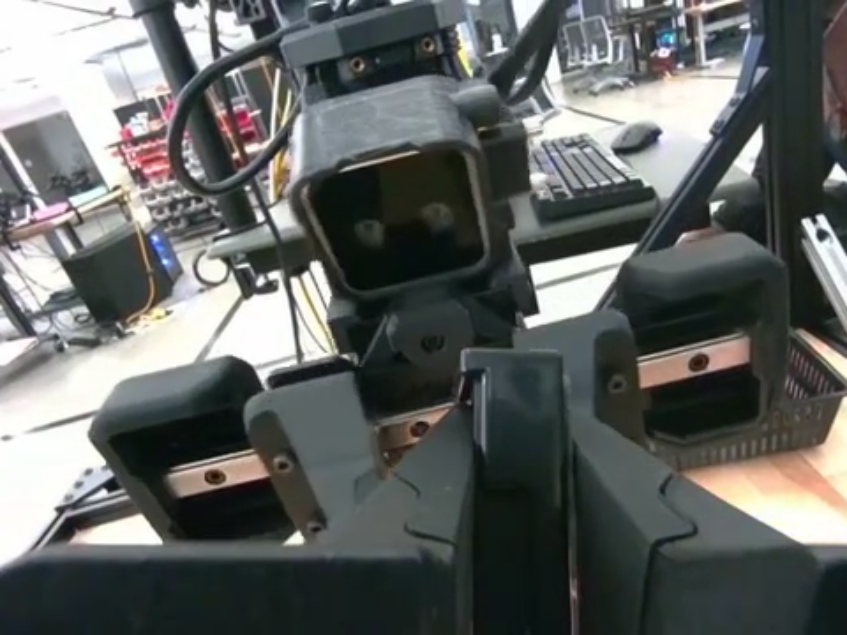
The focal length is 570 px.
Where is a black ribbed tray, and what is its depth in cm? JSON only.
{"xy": [794, 429], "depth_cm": 38.2}
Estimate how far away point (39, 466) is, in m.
2.616
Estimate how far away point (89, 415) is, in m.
2.959
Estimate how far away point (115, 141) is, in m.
4.600
